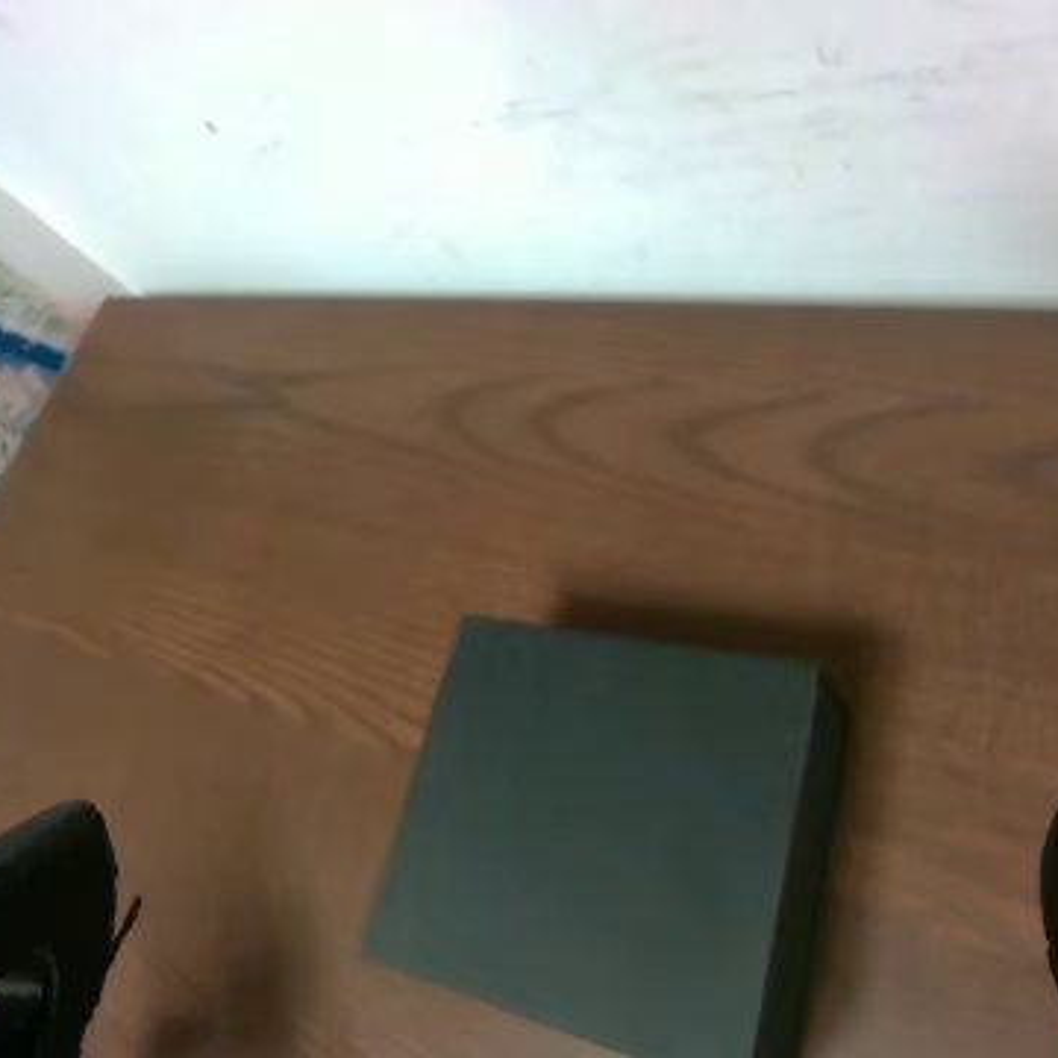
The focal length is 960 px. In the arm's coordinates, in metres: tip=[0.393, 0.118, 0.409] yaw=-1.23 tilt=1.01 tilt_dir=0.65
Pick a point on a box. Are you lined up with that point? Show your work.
Box: pixel (574, 956)
Spot straight below the gripper: (971, 1023)
Error right in the picture ≈ -0.155 m
Error up in the picture ≈ 0.025 m
Picture right, in the arm's axes = (cos(yaw), sin(yaw)) = (cos(-1.23), sin(-1.23)) = (0.334, -0.942)
Picture up, in the arm's axes = (-sin(yaw), cos(yaw)) = (0.942, 0.334)
Move = error right × picture right + error up × picture up = -0.155 × (0.334, -0.942) + 0.025 × (0.942, 0.334) = (-0.028, 0.154) m
Target = tip + move = (0.393, 0.118) + (-0.028, 0.154) = (0.365, 0.272) m
Length of the move = √((-0.028)² + 0.154²) = 0.157 m
Lined up (within 0.02 m)? 0.157 ≥ 0.02, so no
